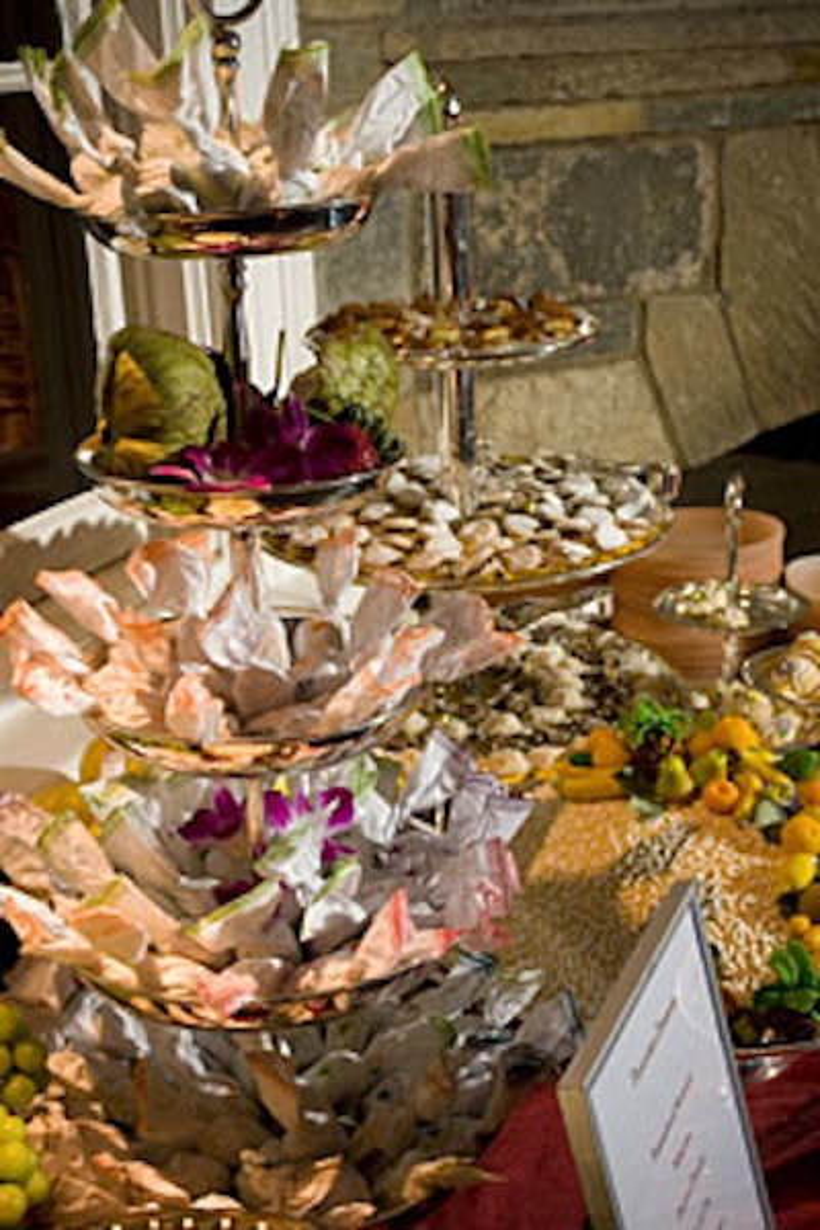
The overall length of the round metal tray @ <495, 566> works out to 0.38 m.
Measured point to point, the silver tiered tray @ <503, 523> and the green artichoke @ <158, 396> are 0.94 m apart.
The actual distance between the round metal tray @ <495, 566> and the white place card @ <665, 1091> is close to 0.94 m.
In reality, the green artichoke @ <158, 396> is 0.09 m wide.
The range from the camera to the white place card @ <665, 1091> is 1.88 m.
